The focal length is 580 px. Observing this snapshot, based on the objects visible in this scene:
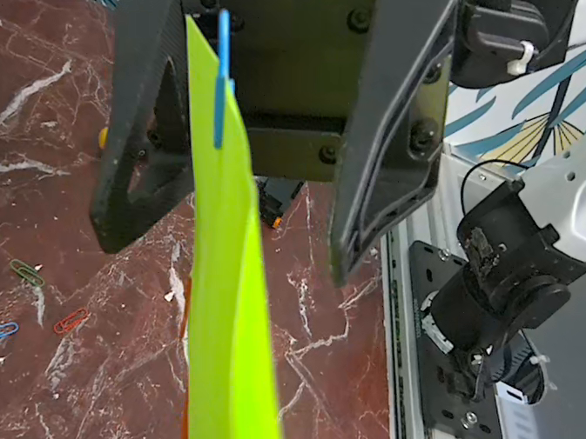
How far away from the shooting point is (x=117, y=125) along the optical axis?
154 mm

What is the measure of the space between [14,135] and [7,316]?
6.91 inches

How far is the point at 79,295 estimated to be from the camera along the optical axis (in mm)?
419

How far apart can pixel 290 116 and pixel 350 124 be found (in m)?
0.05

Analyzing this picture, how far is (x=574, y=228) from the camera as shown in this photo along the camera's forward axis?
1.467ft

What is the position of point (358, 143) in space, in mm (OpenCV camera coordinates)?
(16, -18, 152)

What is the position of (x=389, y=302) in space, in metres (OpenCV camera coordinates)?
(0.087, 0.075, 0.567)

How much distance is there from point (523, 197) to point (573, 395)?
22.5 centimetres

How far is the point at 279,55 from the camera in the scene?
19.0 centimetres

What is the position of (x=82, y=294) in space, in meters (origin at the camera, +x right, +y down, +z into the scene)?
(-0.159, 0.052, 0.422)

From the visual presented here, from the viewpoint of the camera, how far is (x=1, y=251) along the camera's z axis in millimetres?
412

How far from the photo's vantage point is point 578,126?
0.80m

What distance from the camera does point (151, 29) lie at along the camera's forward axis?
0.563 feet

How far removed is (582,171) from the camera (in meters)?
0.45

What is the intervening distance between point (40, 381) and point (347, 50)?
0.974ft

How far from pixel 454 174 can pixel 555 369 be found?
0.26 m

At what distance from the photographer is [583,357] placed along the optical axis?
64.0 centimetres
